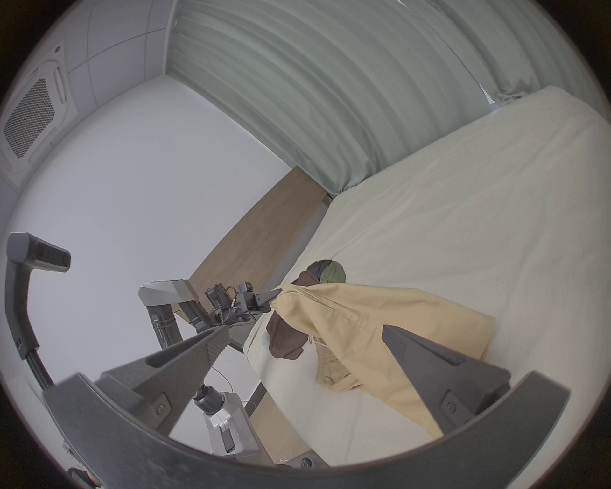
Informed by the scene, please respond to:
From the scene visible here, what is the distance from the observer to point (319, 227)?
1.256 metres

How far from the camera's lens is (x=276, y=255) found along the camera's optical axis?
115.4 centimetres

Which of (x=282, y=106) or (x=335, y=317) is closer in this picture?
(x=335, y=317)

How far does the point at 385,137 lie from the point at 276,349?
134.2 centimetres

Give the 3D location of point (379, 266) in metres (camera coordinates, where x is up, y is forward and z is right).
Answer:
(-0.072, 0.515, 0.247)

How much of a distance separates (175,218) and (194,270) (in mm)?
379

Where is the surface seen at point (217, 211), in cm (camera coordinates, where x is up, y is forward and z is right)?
(24.0, 108.3, -62.9)

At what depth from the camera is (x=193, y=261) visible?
3.042 feet

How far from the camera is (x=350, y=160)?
1.193 metres

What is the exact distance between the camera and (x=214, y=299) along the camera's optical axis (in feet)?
1.335

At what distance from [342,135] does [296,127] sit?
1.282 ft

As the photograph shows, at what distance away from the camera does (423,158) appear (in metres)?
0.727

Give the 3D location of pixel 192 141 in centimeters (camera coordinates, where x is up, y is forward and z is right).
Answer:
(86.0, 106.7, -93.7)

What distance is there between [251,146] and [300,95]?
0.640 metres

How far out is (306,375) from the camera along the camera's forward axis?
16.44 inches

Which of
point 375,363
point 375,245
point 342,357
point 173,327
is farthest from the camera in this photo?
point 375,245

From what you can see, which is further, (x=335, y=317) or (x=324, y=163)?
(x=324, y=163)

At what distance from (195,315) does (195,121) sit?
64.98 inches

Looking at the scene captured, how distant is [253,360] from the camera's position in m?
0.687

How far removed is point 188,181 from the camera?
1011 mm

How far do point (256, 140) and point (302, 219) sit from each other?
90.7cm

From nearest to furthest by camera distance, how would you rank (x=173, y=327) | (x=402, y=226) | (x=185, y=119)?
1. (x=173, y=327)
2. (x=402, y=226)
3. (x=185, y=119)
